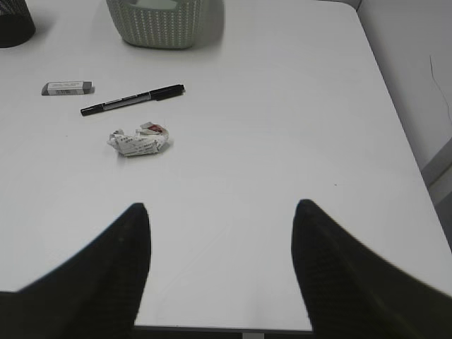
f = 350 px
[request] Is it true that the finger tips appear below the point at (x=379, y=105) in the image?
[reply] Yes.
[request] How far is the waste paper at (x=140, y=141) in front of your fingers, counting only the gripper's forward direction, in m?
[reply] 0.273 meters ahead.
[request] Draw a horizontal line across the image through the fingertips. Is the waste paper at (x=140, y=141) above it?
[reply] Yes.
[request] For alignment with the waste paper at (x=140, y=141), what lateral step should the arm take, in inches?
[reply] 3.6 inches to the left to line up with the waste paper at (x=140, y=141).
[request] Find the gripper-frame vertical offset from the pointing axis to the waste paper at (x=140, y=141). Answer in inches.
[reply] The up/down offset of the waste paper at (x=140, y=141) from the tool axis, in the gripper's frame, is 3.0 inches down.
